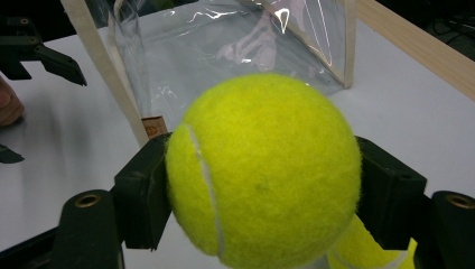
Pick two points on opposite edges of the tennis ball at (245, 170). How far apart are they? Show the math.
Real size ≈ 5.8 cm
Endpoints: (167, 170), (360, 170)
Apparent size = 360 − 167 = 193 px
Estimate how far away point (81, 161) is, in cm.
24.8
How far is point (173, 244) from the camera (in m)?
0.202
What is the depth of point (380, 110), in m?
0.275
